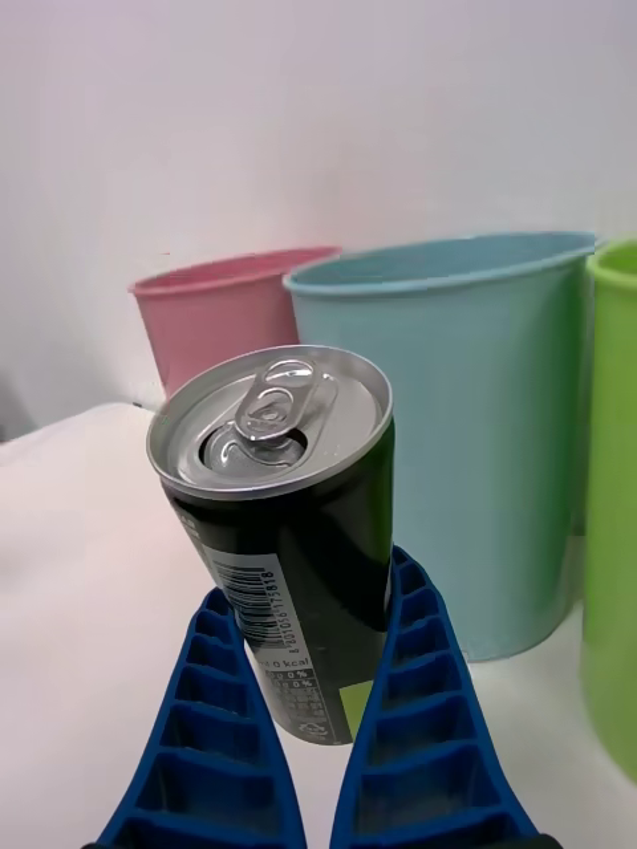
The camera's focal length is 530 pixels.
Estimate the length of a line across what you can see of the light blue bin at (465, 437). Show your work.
Physical size ≈ 26.3 cm
Edge pixels: (438, 242), (485, 660)
Size in the image = √((485 − 438)² + (660 − 242)²) = 421 px
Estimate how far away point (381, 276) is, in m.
0.352
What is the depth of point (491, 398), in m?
0.232
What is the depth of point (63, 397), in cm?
102.5
